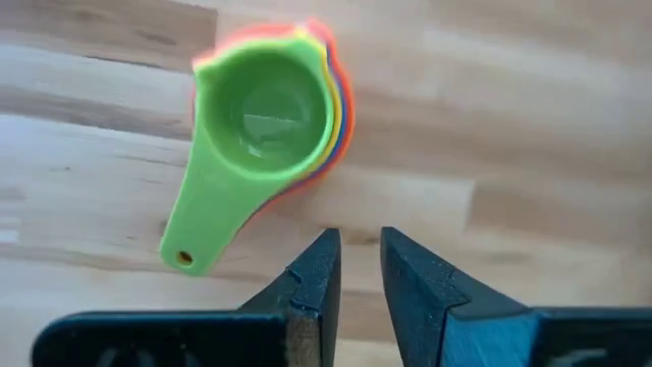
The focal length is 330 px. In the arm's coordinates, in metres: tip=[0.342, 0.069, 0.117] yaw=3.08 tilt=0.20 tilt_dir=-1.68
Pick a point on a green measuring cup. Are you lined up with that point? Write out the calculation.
Green measuring cup: at (263, 100)
Where the gripper would land: (345, 181)
Gap right in the image ≈ -0.048 m
Gap up in the image ≈ 0.052 m
Image right, in the arm's axes = (cos(yaw), sin(yaw)) = (cos(3.08), sin(3.08)) = (-0.998, 0.062)
Image up, in the arm's axes = (-sin(yaw), cos(yaw)) = (-0.062, -0.998)
Move = gap right × image right + gap up × image up = -0.048 × (-0.998, 0.062) + 0.052 × (-0.062, -0.998) = (0.045, -0.055) m
Goal = tip + move = (0.342, 0.069) + (0.045, -0.055) = (0.387, 0.014) m
Distance to move = √(0.045² + (-0.055)²) = 0.071 m
Lined up (within 0.02 m)? 0.071 ≥ 0.02, so no
